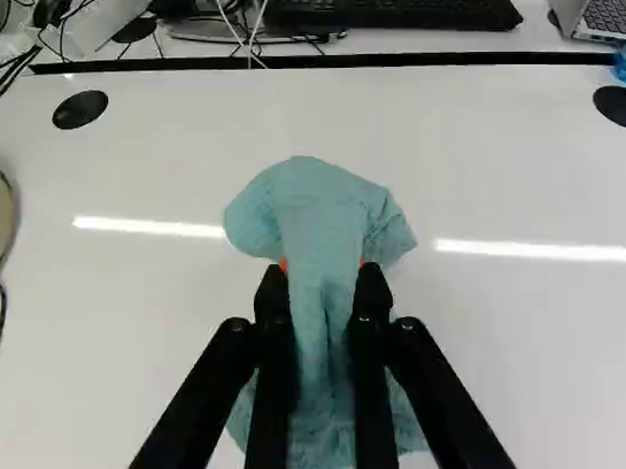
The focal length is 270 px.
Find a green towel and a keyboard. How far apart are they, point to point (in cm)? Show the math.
Green towel: pixel (307, 212), depth ≈ 14.2 cm
Keyboard: pixel (304, 7), depth ≈ 47.5 cm
Difference in the image plane ≈ 35.3 cm
Depth difference = 47.5 − 14.2 = 33.3 cm
Total distance = √(difference in the image plane² + depth difference²) = √(35.3² + 33.3²) = 48.5 cm
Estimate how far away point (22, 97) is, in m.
0.45
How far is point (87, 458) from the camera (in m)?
0.21
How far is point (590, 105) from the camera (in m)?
0.38
